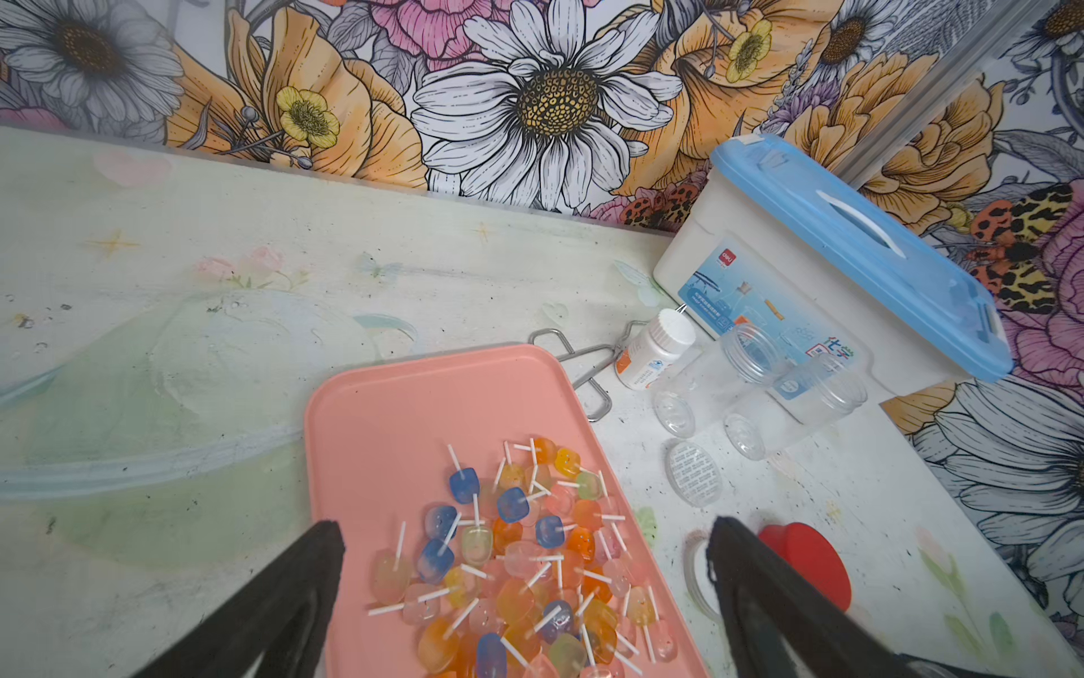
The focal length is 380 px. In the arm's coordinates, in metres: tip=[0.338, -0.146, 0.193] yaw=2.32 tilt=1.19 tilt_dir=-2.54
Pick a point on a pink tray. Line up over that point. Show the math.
Pink tray: at (385, 415)
Spot straight below the gripper: (422, 616)
Error right in the image ≈ -0.049 m
Error up in the image ≈ 0.118 m
Image right, in the arm's axes = (cos(yaw), sin(yaw)) = (cos(2.32), sin(2.32)) = (-0.681, 0.732)
Image up, in the arm's axes = (-sin(yaw), cos(yaw)) = (-0.732, -0.681)
Move = error right × image right + error up × image up = -0.049 × (-0.681, 0.732) + 0.118 × (-0.732, -0.681) = (-0.053, -0.116) m
New position = tip + move = (0.338, -0.146) + (-0.053, -0.116) = (0.285, -0.262) m
Distance to move = √((-0.053)² + (-0.116)²) = 0.128 m
Lined up to begin with (within 0.02 m)? 0.128 ≥ 0.02, so no
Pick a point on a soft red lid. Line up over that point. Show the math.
Soft red lid: at (799, 544)
Spot straight below the gripper: (422, 616)
Error right in the image ≈ 0.310 m
Error up in the image ≈ 0.053 m
Image right, in the arm's axes = (cos(yaw), sin(yaw)) = (cos(2.32), sin(2.32)) = (-0.681, 0.732)
Image up, in the arm's axes = (-sin(yaw), cos(yaw)) = (-0.732, -0.681)
Move = error right × image right + error up × image up = 0.310 × (-0.681, 0.732) + 0.053 × (-0.732, -0.681) = (-0.250, 0.191) m
New position = tip + move = (0.338, -0.146) + (-0.250, 0.191) = (0.088, 0.045) m
Distance to move = √((-0.250)² + 0.191²) = 0.315 m
Lined up to begin with (within 0.02 m)? 0.315 ≥ 0.02, so no
